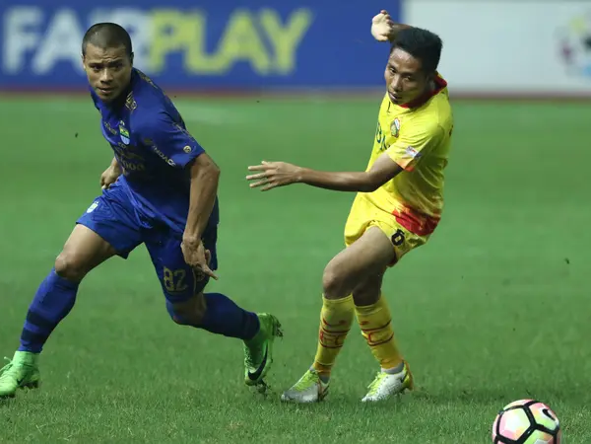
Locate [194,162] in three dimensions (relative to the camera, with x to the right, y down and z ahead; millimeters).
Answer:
(-507, -299, 12957)

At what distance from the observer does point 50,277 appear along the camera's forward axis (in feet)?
45.2

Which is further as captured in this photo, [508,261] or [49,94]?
[49,94]

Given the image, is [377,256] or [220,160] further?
[220,160]

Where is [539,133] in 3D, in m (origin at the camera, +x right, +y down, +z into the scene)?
(4.80, -1.74, 50.88)

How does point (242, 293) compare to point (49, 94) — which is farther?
point (49, 94)

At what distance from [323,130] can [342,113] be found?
7.30 m

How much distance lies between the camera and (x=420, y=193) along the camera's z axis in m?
14.2

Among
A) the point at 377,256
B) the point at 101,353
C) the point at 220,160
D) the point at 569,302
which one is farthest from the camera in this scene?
the point at 220,160

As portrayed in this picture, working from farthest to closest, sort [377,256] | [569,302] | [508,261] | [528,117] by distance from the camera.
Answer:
[528,117] > [508,261] > [569,302] > [377,256]

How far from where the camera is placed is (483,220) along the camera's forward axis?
100ft

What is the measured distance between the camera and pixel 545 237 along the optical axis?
1101 inches

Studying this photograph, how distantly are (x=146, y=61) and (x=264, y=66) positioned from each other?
9.84 feet

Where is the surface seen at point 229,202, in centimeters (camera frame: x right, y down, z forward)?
(-84, -25, 3321)

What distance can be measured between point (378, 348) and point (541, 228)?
48.4 ft

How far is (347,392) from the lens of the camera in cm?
1478

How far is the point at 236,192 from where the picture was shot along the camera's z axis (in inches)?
1385

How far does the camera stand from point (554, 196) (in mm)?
34809

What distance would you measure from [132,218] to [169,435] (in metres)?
2.19

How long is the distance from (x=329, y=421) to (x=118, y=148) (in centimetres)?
190

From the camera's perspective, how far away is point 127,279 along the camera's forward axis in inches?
909

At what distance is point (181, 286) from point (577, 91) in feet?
165

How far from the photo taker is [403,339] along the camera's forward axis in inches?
714
